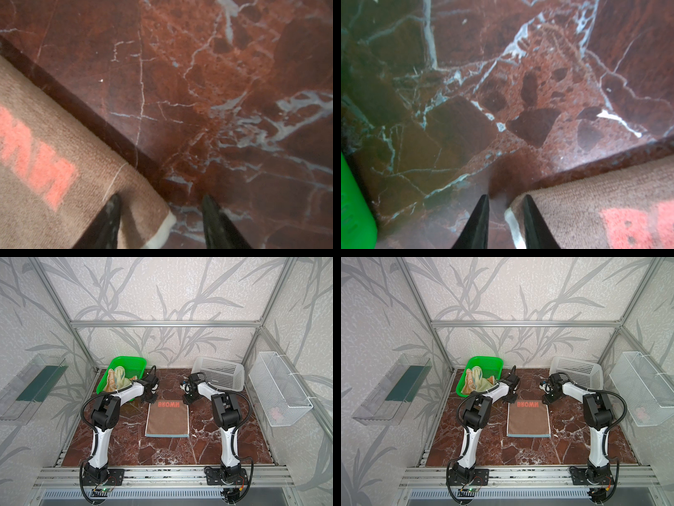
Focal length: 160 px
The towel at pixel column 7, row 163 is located 10.1 centimetres from the end effector's fingertips.
